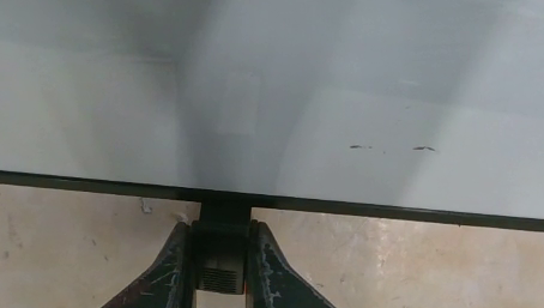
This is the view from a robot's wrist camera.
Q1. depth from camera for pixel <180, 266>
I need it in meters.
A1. Approx. 0.103 meters.

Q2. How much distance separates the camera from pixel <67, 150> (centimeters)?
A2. Approx. 11.4 centimeters.

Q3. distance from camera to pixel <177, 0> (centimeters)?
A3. Approx. 7.8 centimeters.

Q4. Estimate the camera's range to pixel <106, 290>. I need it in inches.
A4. Approx. 5.9 inches.

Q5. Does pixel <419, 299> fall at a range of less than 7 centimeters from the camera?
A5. No.

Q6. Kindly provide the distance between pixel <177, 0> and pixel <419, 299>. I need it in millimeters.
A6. Approx. 122 millimeters.

